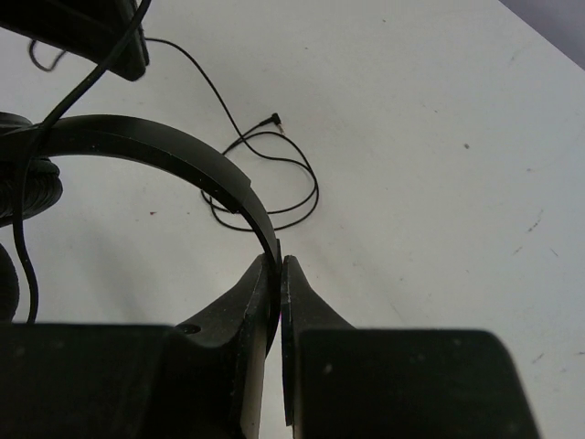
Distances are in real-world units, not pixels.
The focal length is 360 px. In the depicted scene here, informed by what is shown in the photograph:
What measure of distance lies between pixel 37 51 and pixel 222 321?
0.51 metres

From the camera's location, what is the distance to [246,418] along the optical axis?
7.1 cm

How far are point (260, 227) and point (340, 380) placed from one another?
91mm

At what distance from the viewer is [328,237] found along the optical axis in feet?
1.18

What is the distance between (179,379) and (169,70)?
0.46m

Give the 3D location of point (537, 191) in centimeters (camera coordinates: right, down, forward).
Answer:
(27.0, -3.7, 39.1)

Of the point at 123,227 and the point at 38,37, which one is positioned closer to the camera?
the point at 38,37

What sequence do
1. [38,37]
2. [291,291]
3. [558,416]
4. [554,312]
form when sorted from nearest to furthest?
[291,291] < [38,37] < [558,416] < [554,312]

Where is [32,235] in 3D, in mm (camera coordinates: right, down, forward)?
(-253, 10, 344)

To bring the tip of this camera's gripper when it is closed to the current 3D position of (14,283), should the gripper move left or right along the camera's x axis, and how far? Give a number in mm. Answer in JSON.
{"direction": "left", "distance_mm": 131}

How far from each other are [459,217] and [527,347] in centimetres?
13.8

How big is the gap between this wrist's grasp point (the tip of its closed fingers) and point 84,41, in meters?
0.15

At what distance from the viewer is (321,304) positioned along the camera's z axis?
0.307ft

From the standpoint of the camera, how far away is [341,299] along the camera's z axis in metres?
0.34

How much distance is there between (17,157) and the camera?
0.366 ft

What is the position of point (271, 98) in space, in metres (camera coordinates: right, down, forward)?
(-0.025, -0.148, 0.419)

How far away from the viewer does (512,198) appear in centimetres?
38.6

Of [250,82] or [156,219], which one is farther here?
[250,82]

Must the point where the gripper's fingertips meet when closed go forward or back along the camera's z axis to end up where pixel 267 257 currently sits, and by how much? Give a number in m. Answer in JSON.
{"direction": "back", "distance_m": 0.023}

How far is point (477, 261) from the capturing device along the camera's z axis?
0.36 m

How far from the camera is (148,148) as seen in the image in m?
0.11

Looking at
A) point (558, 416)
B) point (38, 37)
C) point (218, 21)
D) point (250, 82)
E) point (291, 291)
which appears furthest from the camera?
point (218, 21)

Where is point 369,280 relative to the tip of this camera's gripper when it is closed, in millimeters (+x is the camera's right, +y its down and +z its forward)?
(80, 37, 196)

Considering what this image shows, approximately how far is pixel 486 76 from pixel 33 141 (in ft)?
1.63

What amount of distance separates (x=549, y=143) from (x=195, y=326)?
1.588ft

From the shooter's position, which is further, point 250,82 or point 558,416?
point 250,82

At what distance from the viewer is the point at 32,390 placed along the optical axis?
0.101ft
